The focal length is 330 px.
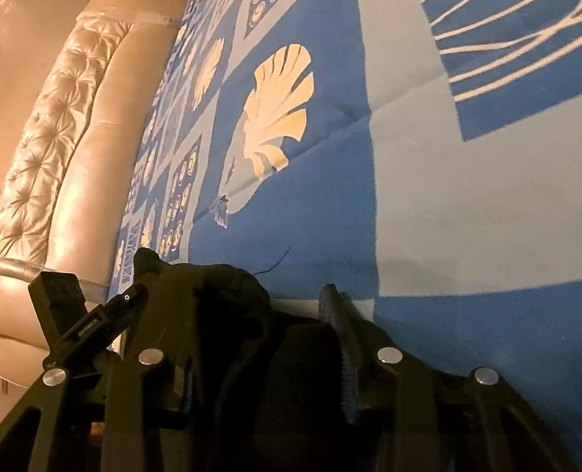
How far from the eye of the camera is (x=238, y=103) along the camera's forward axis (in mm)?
310

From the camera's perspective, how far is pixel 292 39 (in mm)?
235

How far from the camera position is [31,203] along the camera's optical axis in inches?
36.96

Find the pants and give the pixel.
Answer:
(228, 293)

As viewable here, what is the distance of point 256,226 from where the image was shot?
0.703 ft

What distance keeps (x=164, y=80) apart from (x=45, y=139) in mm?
548

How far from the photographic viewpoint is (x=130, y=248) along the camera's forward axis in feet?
2.48

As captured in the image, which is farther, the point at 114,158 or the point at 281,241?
the point at 114,158

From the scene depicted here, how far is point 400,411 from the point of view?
0.202 feet

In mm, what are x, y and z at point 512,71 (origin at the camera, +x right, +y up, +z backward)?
(74, 51, -80)

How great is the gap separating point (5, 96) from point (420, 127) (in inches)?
72.63

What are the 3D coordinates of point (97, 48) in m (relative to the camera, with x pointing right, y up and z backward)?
(-0.875, 0.841, -1.133)

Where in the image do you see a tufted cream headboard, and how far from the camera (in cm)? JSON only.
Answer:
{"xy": [68, 133], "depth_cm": 103.7}

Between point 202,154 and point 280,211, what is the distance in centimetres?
22.7

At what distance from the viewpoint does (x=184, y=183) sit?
42.1 centimetres

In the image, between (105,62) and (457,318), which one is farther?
(105,62)

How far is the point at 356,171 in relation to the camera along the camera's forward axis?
0.14m

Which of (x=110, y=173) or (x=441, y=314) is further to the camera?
(x=110, y=173)

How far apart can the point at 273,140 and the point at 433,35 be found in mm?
134
